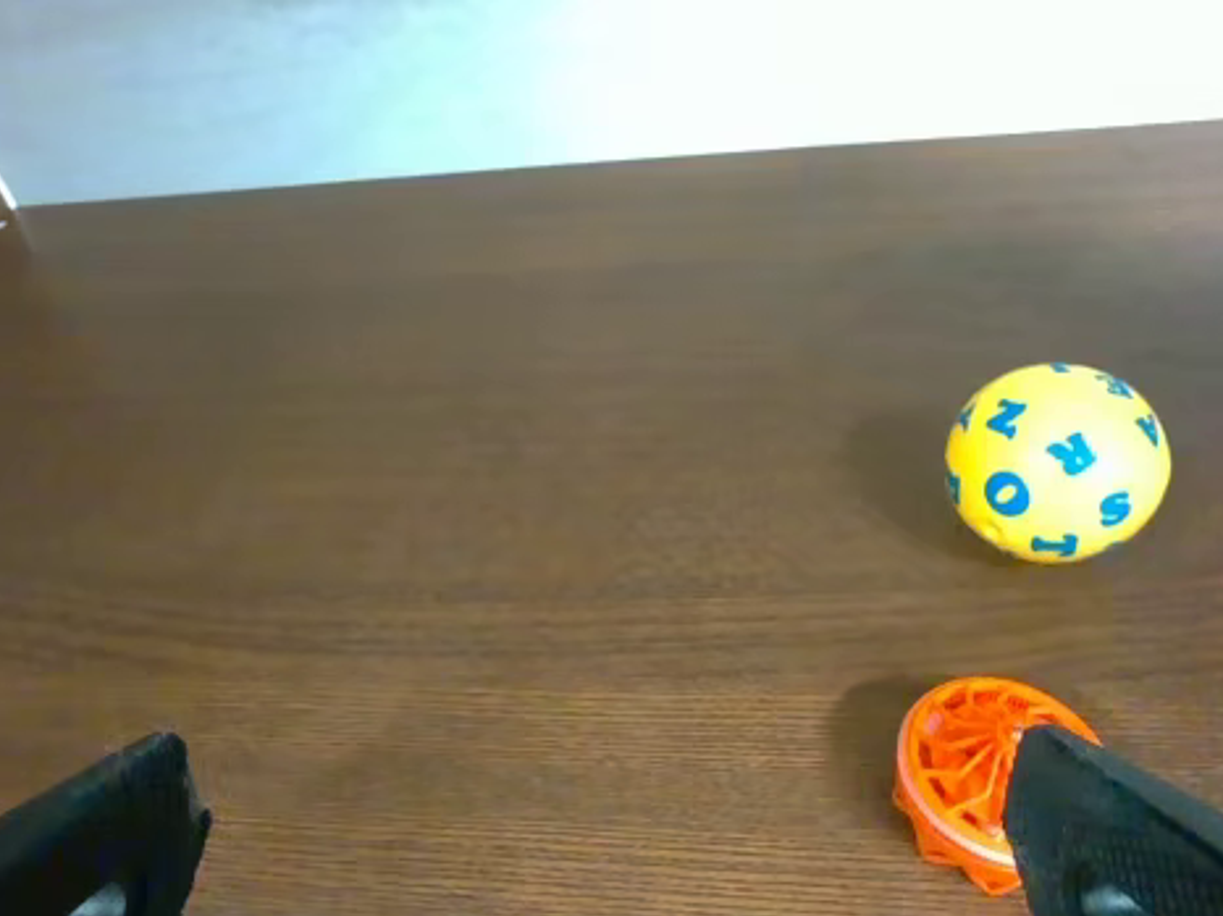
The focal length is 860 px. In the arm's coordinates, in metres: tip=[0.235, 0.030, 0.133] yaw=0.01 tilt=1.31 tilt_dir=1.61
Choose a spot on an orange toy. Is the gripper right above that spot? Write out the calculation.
Orange toy: pixel (972, 712)
Spot straight below the gripper: below the image
Gap right in the image ≈ 0.085 m
Gap up in the image ≈ 0.080 m
Image right, in the arm's axes = (cos(yaw), sin(yaw)) = (cos(0.01), sin(0.01)) = (1.000, 0.010)
Image up, in the arm's axes = (-sin(yaw), cos(yaw)) = (-0.010, 1.000)
Move = gap right × image right + gap up × image up = 0.085 × (1.000, 0.010) + 0.080 × (-0.010, 1.000) = (0.084, 0.081) m
Target = tip + move = (0.235, 0.030) + (0.084, 0.081) = (0.319, 0.111) m
Length of the move = √(0.084² + 0.081²) = 0.117 m
Lined up (within 0.02 m)? 0.117 ≥ 0.02, so no
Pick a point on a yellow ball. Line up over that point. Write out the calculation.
Yellow ball: pixel (1056, 442)
Spot straight below the gripper: below the image
Gap right in the image ≈ 0.124 m
Gap up in the image ≈ 0.149 m
Image right, in the arm's axes = (cos(yaw), sin(yaw)) = (cos(0.01), sin(0.01)) = (1.000, 0.010)
Image up, in the arm's axes = (-sin(yaw), cos(yaw)) = (-0.010, 1.000)
Move = gap right × image right + gap up × image up = 0.124 × (1.000, 0.010) + 0.149 × (-0.010, 1.000) = (0.123, 0.150) m
Target = tip + move = (0.235, 0.030) + (0.123, 0.150) = (0.358, 0.180) m
Length of the move = √(0.123² + 0.150²) = 0.194 m
Already lined up (within 0.02 m)? 0.194 ≥ 0.02, so no
